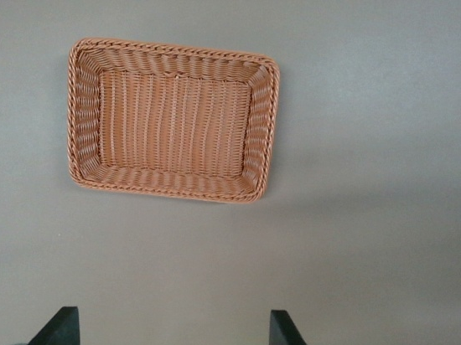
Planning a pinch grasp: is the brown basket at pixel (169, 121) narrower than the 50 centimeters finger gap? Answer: Yes
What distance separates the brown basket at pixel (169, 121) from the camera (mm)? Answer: 597 millimeters
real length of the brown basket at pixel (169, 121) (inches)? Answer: 13.6 inches
